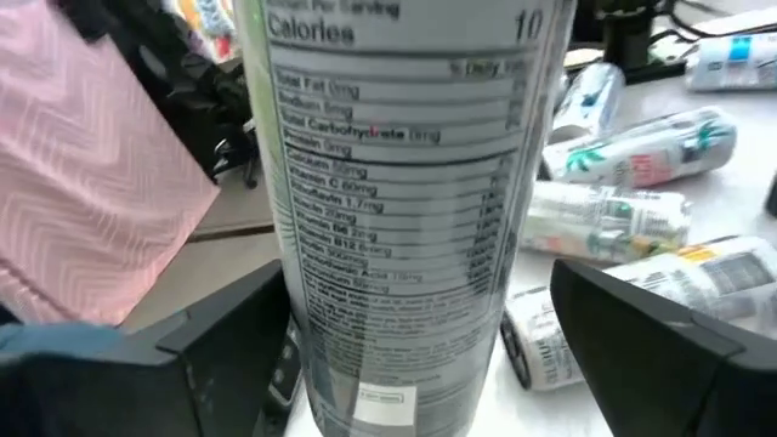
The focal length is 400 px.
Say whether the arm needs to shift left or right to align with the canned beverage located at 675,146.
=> right
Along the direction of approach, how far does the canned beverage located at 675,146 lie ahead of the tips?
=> approx. 22.4 cm
